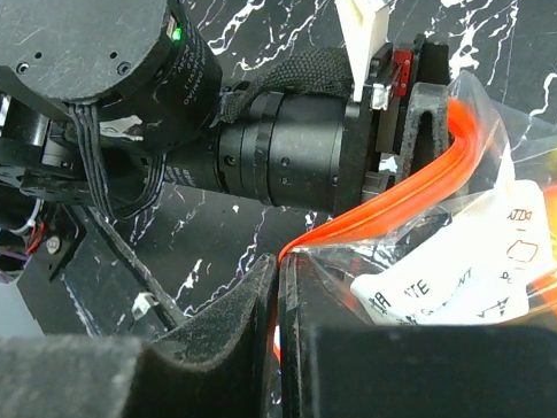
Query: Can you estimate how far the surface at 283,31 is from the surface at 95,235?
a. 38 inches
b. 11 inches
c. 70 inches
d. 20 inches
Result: b. 11 inches
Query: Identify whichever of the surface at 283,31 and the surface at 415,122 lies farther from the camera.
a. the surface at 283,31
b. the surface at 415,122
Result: a. the surface at 283,31
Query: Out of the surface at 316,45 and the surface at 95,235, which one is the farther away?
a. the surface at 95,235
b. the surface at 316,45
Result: a. the surface at 95,235
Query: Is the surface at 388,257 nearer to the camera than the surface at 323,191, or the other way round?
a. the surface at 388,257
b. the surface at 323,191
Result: a. the surface at 388,257
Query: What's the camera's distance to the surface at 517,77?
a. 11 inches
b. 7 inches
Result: a. 11 inches
